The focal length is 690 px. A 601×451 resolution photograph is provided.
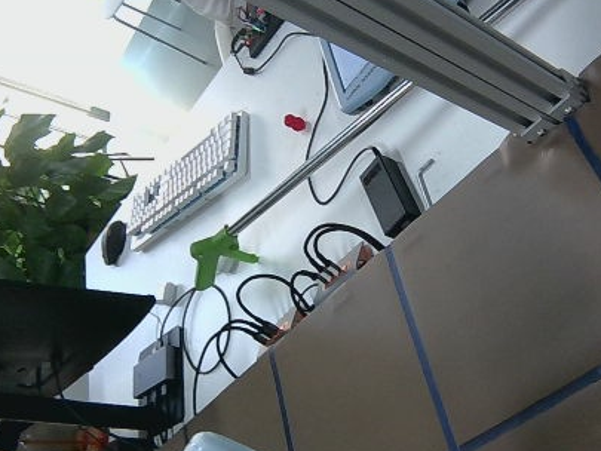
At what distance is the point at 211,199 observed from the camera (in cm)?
128.6

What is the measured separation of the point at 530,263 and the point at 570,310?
0.195 feet

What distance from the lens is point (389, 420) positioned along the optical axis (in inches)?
27.50

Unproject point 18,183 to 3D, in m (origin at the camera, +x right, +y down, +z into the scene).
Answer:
(-1.138, -0.170, 2.891)

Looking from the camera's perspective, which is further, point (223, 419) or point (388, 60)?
point (223, 419)

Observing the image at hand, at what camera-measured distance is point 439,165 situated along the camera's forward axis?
2.699 ft

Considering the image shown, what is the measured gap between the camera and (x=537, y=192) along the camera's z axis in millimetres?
608

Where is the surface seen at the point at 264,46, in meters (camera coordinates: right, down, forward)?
(-0.062, -0.318, 1.245)

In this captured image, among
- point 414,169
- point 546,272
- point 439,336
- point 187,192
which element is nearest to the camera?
point 546,272

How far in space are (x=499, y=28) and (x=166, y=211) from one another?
2.573 feet

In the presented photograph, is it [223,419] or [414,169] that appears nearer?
[414,169]

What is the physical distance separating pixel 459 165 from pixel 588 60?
0.183m

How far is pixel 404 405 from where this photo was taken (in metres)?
0.686

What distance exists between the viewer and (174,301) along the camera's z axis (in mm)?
1317

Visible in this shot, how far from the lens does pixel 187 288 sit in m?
1.290

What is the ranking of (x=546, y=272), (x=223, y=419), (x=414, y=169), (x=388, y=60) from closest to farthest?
(x=388, y=60) → (x=546, y=272) → (x=414, y=169) → (x=223, y=419)

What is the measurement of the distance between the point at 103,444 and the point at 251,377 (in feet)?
1.725

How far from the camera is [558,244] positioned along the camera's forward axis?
1.903 feet

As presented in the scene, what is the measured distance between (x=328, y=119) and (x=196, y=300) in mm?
425

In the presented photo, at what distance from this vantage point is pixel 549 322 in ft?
1.870

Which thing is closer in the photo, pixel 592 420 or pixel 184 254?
pixel 592 420

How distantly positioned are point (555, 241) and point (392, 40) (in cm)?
23.1

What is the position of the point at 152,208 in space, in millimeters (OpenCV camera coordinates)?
(-299, -34, 1426)
